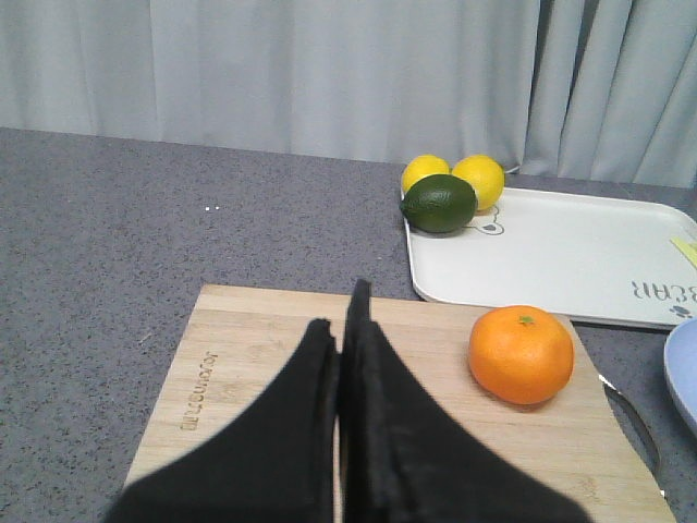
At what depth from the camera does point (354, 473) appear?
0.09m

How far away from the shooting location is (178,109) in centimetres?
73.9

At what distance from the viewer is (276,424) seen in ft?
0.25

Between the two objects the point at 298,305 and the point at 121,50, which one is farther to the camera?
the point at 121,50

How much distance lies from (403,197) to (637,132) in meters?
0.38

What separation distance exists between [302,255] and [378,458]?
0.49 m

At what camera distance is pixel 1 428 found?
1.145ft

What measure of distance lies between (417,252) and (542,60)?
0.34 m

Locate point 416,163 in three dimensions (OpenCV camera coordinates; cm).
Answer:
(8.3, -9.1, 66.1)

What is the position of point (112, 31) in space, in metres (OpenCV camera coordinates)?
(-0.300, -0.262, 0.683)

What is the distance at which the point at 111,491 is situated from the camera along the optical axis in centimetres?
32.1

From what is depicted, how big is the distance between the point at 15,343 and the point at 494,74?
0.62 metres

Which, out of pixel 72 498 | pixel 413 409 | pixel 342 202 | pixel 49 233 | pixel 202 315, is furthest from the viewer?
pixel 342 202

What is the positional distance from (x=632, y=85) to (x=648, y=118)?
2.32 inches

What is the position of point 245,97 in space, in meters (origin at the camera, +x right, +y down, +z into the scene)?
(-0.142, -0.191, 0.732)

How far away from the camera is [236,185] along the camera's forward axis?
67.4cm

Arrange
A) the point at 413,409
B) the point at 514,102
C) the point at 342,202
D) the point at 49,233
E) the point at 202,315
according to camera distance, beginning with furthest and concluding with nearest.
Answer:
the point at 514,102
the point at 342,202
the point at 49,233
the point at 202,315
the point at 413,409

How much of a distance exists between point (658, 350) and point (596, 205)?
283 mm

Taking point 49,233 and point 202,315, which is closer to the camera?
point 202,315

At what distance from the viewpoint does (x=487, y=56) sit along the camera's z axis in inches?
28.03

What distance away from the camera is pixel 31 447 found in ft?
1.11

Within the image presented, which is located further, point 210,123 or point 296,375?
point 210,123

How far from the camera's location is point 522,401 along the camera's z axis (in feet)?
1.24
